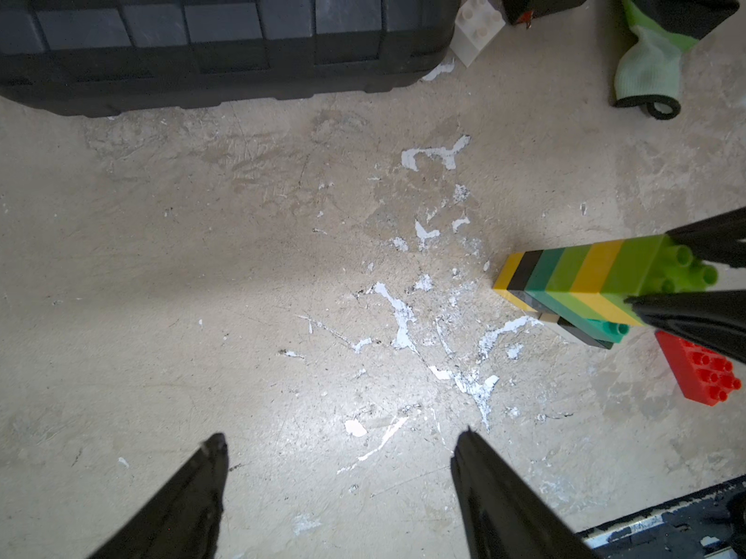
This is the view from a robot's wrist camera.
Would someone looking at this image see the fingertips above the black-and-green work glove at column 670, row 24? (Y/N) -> N
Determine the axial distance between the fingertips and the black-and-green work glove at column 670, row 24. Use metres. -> 0.249
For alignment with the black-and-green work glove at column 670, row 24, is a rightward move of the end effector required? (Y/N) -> Y
